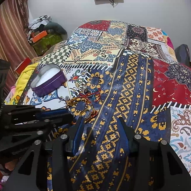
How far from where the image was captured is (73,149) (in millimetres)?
64

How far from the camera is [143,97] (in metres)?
0.16

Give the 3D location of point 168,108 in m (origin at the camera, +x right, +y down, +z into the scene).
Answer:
(0.103, 0.018, 0.098)

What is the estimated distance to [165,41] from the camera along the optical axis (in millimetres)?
392

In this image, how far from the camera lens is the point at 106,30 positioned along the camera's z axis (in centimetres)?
53.2

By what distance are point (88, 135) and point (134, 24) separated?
32.18 inches

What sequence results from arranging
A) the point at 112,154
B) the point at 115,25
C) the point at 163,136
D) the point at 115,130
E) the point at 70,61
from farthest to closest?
the point at 115,25
the point at 70,61
the point at 115,130
the point at 112,154
the point at 163,136

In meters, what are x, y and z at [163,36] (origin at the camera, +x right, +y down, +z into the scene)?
(0.476, -0.426, 0.399)

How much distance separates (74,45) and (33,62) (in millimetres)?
811

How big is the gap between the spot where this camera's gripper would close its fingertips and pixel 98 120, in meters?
0.02

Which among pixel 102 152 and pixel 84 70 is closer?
pixel 102 152

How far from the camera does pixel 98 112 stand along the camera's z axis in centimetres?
15.8

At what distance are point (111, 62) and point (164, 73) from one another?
0.433 feet

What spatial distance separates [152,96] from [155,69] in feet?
0.24

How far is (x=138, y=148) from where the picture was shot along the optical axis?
0.192ft

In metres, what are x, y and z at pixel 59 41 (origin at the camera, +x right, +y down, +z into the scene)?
(-0.713, -1.048, 1.445)

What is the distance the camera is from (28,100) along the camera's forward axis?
207 mm

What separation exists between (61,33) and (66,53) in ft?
5.19

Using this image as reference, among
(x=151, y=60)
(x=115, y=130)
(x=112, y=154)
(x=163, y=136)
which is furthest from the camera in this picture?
(x=151, y=60)

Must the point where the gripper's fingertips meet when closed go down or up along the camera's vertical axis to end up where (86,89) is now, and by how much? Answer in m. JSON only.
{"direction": "up", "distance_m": 0.053}

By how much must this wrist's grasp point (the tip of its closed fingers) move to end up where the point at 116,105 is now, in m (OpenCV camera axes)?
(0.031, -0.021, 0.033)

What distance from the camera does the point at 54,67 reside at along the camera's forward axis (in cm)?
23.9

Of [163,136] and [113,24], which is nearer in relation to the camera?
[163,136]

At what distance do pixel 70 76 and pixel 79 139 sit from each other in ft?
0.62

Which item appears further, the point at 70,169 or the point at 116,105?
the point at 116,105

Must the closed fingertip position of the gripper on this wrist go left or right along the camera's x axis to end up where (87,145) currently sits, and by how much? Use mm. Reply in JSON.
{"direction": "left", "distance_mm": 20}
